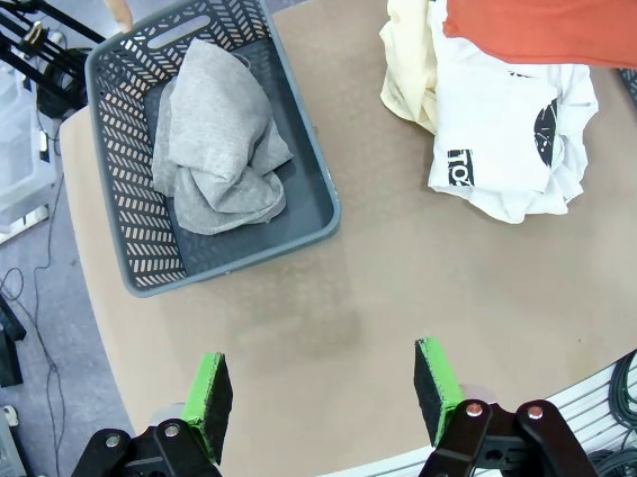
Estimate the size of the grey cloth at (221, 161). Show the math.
Real span ≈ 20.0 cm
Edges: (211, 234), (236, 59)
Apparent span = √((236 − 211)² + (234 − 59)²) = 177 px
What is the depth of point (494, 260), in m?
0.435
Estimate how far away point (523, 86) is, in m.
0.363
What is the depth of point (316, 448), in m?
0.455
